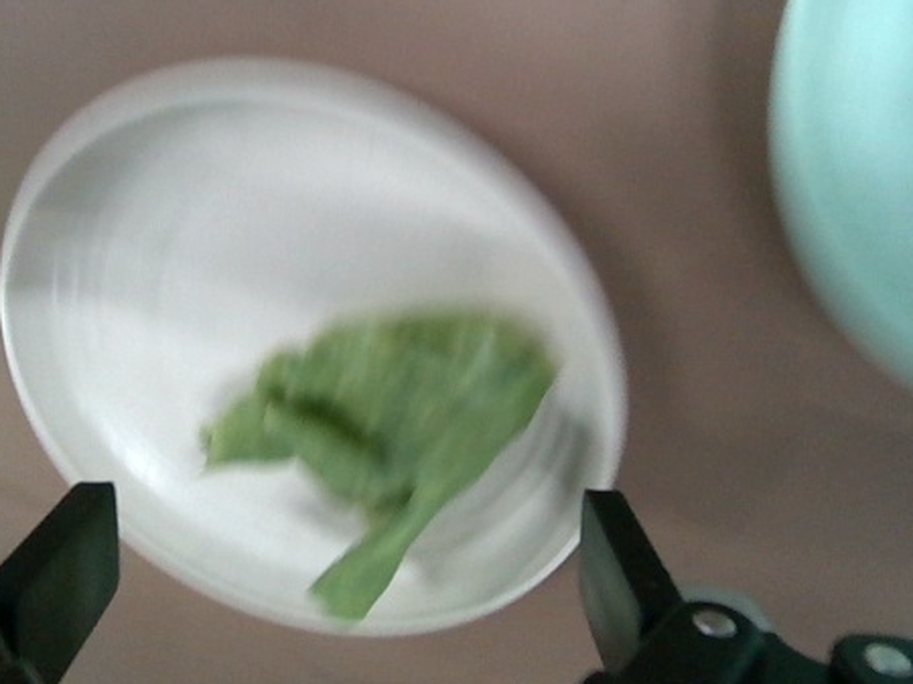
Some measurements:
[request] How far across, left or right, is the pale plate at (228, 206) from the jaws?
[A] right by 4.1cm
[B] left by 4.1cm
[reply] B
[request] I need to center on the blue plate at (909, 49). Shift left or right?
[A] right
[B] left
[reply] A
[request] From the end effector's own viewpoint, up or down to point at the pale plate at (228, 206)?
[A] up
[B] down
[reply] A
[request] Would the gripper still be short of the pale plate at (228, 206) after advancing 4cm in the direction it points?
[A] No
[B] Yes
[reply] B
[request] image from the wrist: is it up or down to get on the blue plate at (909, 49)
[A] up
[B] down
[reply] A
[request] By how much should the gripper move forward to bring its tips level with the blue plate at (909, 49)?
[reply] 1.2cm
